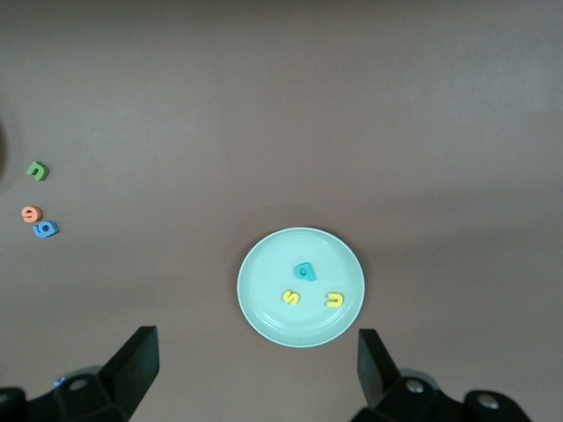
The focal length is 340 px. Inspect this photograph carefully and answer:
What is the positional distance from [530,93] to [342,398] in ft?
1.866

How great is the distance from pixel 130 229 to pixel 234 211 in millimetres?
171

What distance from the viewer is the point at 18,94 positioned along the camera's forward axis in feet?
1.681

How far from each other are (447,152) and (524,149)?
0.115 m

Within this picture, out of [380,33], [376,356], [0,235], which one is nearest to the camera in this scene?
[376,356]

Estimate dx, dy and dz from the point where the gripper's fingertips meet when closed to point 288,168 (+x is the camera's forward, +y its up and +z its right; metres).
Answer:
(0.356, 0.127, 0.018)

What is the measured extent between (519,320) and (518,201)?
198 mm

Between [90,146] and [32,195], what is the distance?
12.8 cm

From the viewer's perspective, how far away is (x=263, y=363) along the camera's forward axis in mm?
581

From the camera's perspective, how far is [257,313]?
21.83 inches

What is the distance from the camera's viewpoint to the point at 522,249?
0.531m

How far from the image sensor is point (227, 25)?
0.487 m

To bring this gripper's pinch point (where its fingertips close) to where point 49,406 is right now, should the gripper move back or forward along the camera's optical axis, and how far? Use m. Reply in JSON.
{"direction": "back", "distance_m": 0.063}

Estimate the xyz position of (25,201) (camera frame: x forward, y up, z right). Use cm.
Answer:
(54.2, 1.7, -41.4)

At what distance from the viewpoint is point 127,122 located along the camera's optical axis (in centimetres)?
51.5

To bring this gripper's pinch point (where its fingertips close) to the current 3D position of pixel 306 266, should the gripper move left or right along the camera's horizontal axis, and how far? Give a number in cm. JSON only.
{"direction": "right", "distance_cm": 4.7}

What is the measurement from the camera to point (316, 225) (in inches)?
21.04

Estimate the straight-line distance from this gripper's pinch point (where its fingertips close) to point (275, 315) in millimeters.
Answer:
410

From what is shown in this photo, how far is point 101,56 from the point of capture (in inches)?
19.65

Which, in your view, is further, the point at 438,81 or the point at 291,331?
the point at 291,331

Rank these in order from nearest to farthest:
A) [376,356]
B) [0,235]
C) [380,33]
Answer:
[376,356] < [380,33] < [0,235]

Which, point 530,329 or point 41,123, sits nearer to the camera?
point 41,123

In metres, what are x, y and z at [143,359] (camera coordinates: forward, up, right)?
(0.134, -0.058, -0.056)

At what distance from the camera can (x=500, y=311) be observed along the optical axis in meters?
0.550

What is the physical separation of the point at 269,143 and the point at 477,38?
0.332m

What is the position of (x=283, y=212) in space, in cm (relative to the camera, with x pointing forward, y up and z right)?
(53.2, 0.0, 0.0)

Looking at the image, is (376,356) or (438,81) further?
(438,81)
